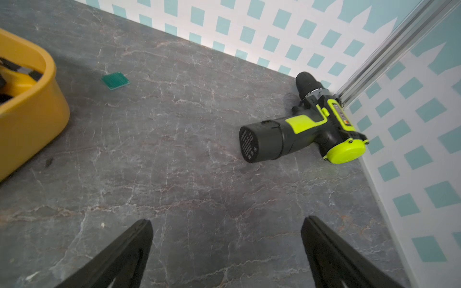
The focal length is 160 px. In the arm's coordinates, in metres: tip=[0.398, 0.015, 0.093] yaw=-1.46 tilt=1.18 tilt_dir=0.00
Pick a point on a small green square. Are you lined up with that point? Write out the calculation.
Small green square: at (114, 80)
Going straight down, the gripper lands at: (205, 252)
Offset right in the image ≈ -0.161 m
Offset up in the image ≈ 0.198 m
Image right, in the arm's axes = (cos(yaw), sin(yaw)) = (cos(-1.46), sin(-1.46)) = (0.111, -0.994)
Image up, in the arm's axes = (-sin(yaw), cos(yaw)) = (0.994, 0.111)
Move = offset right × image right + offset up × image up = -0.161 × (0.111, -0.994) + 0.198 × (0.994, 0.111) = (0.179, 0.182) m
New position = tip + move = (0.398, 0.015) + (0.179, 0.182) = (0.577, 0.197) m
Length of the move = √(0.179² + 0.182²) = 0.255 m
Lined up (within 0.02 m)? 0.255 ≥ 0.02, so no
